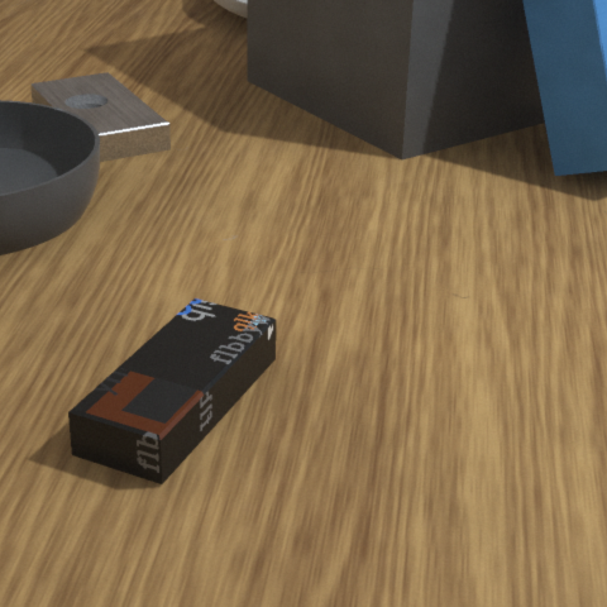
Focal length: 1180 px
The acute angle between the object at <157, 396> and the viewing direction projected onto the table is 23°.
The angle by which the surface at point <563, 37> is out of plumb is 0°.
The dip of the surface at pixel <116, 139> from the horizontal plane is 89°.
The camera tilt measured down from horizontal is 29°.
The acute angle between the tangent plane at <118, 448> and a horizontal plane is 90°.
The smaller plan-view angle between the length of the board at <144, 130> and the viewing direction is 29°.
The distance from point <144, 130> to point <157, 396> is 19 cm.
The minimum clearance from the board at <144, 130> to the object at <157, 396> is 14 cm.
